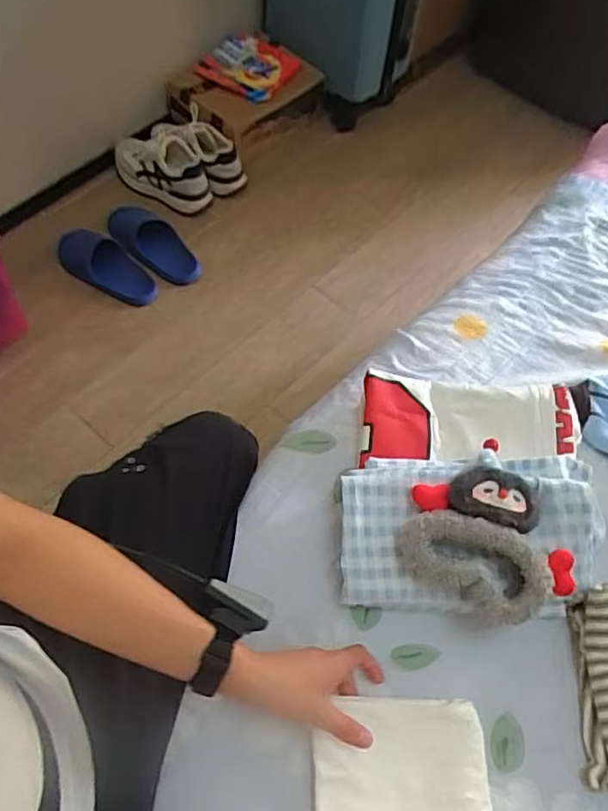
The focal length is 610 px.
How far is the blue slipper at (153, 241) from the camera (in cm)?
140.0
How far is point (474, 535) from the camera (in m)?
0.604
